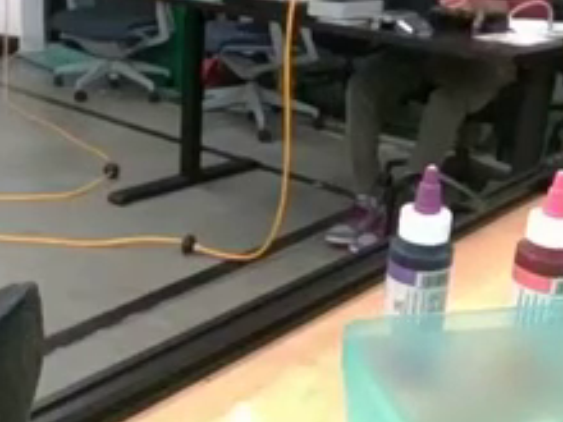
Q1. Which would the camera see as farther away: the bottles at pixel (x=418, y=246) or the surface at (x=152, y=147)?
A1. surface at (x=152, y=147)

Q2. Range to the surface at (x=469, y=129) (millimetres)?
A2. 2516

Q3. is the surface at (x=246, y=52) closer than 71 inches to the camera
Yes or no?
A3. no

